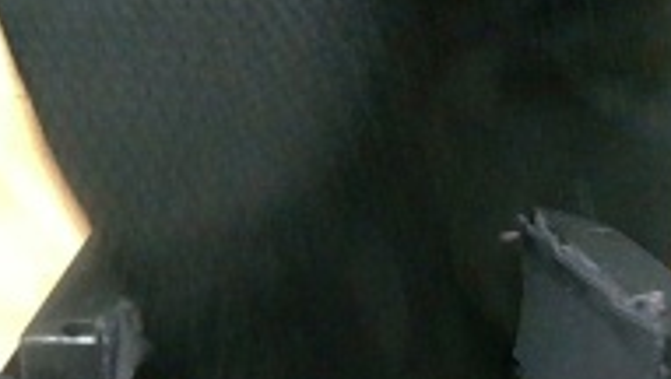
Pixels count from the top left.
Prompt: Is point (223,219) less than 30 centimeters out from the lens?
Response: yes

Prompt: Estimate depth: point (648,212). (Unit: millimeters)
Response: approx. 123 millimeters

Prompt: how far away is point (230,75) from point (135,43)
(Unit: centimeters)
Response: approx. 1.3 centimeters

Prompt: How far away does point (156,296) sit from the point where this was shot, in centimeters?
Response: approx. 8.6 centimeters

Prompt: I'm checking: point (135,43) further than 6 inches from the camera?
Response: no

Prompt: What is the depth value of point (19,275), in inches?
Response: approx. 14.3 inches

